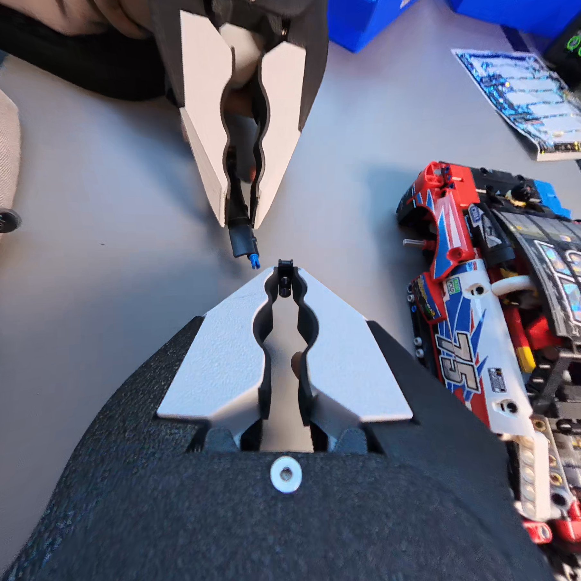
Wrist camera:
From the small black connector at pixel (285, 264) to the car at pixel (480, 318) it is 11.7cm.
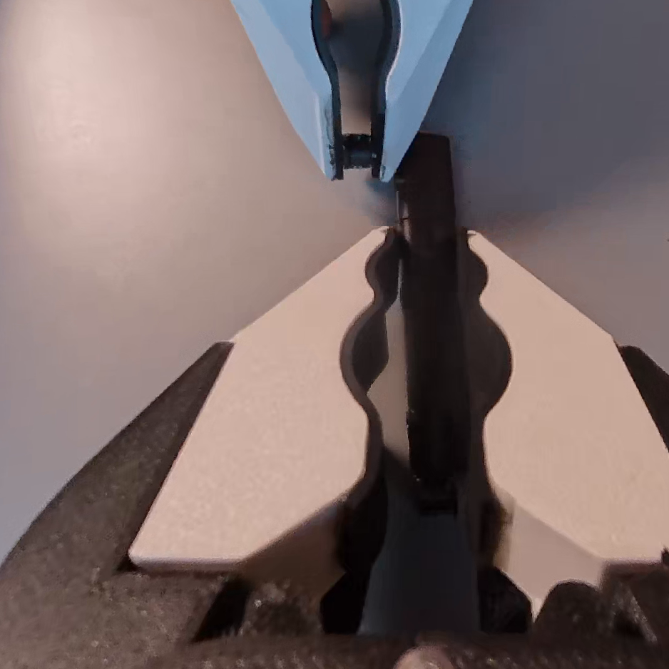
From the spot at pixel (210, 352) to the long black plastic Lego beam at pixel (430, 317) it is 6.4cm.
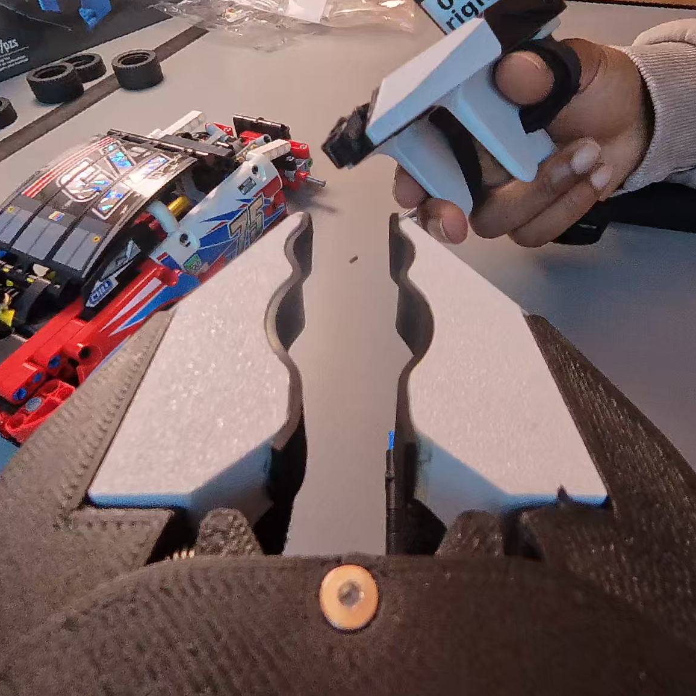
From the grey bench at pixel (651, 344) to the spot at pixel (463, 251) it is 10.9cm.
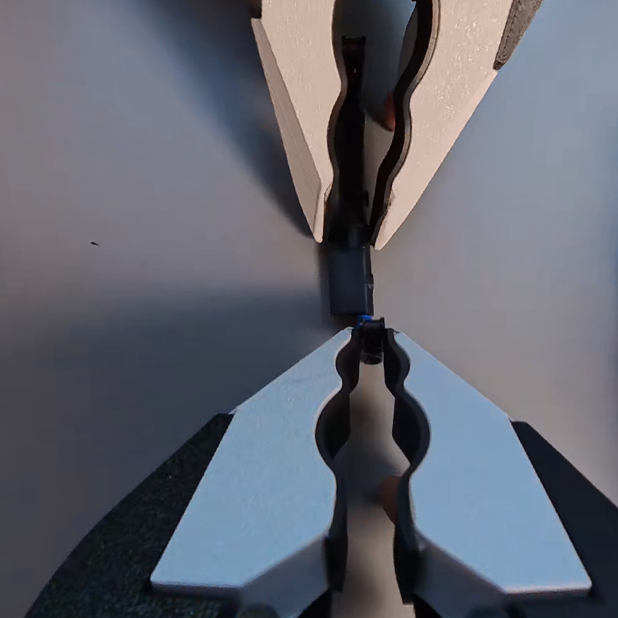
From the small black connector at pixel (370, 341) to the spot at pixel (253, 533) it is 8.5cm.
